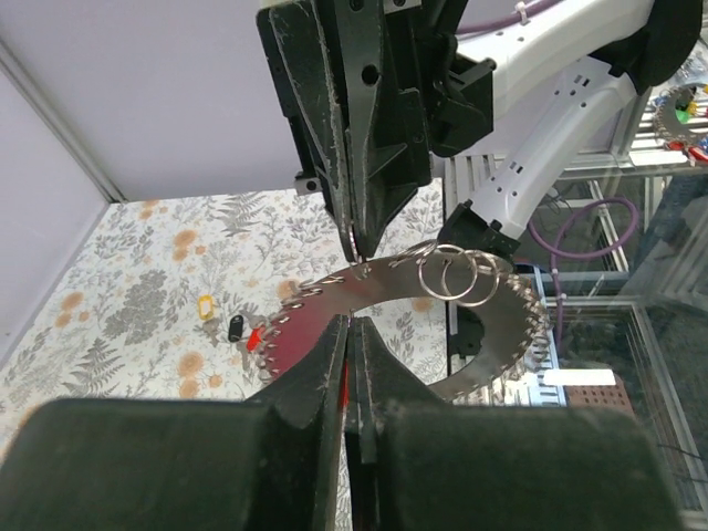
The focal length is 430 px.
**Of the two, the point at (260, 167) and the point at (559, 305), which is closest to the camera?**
The point at (559, 305)

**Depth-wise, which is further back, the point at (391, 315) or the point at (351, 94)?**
The point at (391, 315)

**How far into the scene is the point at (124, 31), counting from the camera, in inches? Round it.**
Approximately 27 inches

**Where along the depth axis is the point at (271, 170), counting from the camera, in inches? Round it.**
Approximately 35 inches

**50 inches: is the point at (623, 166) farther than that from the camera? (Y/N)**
N

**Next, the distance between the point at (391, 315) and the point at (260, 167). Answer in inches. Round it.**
Approximately 18 inches

